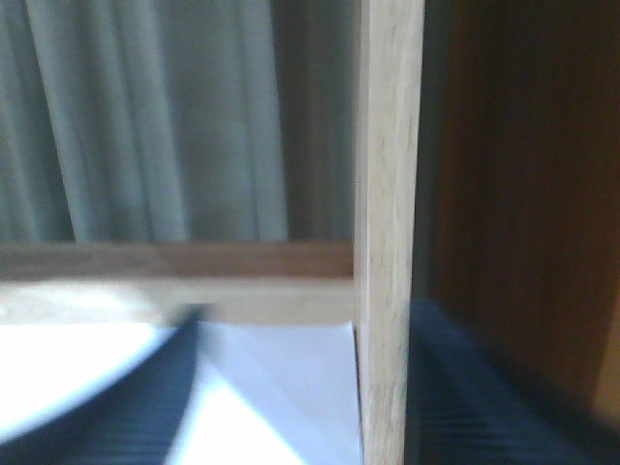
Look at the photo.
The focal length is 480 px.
Q1. Camera distance of the point at <111, 222>?
A1. 0.627 meters

Q2. As seen in the photo, which lies farther from the camera: the point at <18, 127> or the point at <163, 349>?
A2. the point at <18, 127>

Q3. How do the point at <485, 376> and the point at <193, 236> compare, which is closer to the camera?
A3. the point at <485, 376>

Q4. Camera distance of the point at <33, 66>?
A4. 0.565 meters

Q5. Depth estimate for the point at <50, 19>, please.
A5. 0.561 meters

